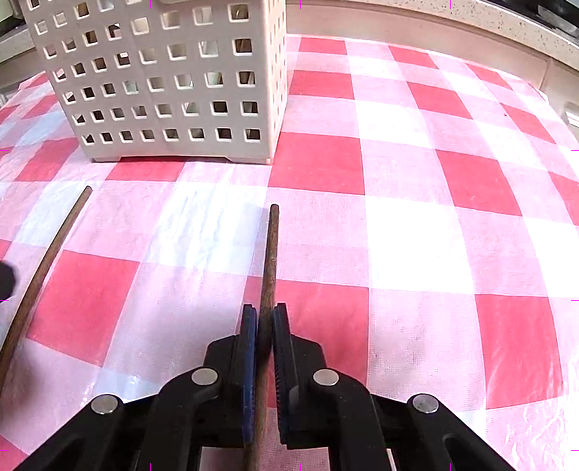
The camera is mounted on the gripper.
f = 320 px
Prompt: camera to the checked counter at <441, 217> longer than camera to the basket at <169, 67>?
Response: yes

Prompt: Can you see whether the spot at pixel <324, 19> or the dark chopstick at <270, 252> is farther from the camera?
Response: spot at pixel <324, 19>

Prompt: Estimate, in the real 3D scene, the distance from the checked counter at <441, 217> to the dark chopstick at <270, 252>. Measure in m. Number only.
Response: 0.100

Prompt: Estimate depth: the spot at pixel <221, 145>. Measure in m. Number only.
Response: 0.182

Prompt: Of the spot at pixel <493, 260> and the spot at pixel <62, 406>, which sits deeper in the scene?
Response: spot at pixel <493, 260>

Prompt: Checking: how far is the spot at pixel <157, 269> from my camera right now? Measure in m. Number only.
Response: 0.147

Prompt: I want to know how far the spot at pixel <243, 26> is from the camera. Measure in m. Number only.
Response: 0.121

